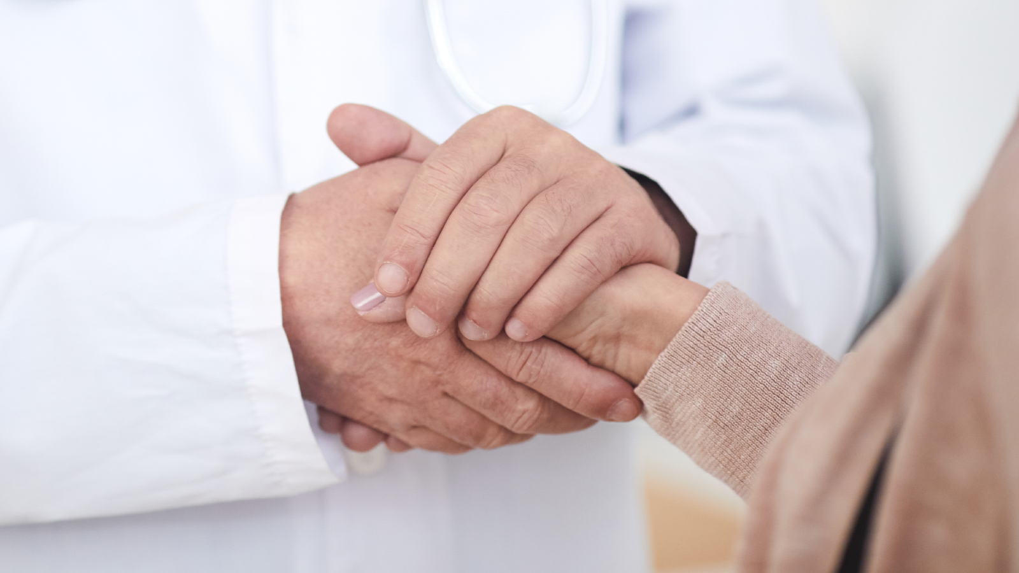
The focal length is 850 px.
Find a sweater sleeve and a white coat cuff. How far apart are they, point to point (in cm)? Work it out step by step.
Sweater sleeve: at (731, 384), depth ≈ 38.6 cm
White coat cuff: at (271, 347), depth ≈ 38.4 cm
Gap in the image plane ≈ 20.9 cm
Depth gap = 38.6 − 38.4 = 0.2 cm
Straight-line distance = √(gap in the image plane² + depth gap²) = √(20.9² + 0.2²) = 20.9 cm
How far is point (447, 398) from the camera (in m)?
0.425
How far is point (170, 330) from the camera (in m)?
0.382
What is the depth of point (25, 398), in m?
0.377
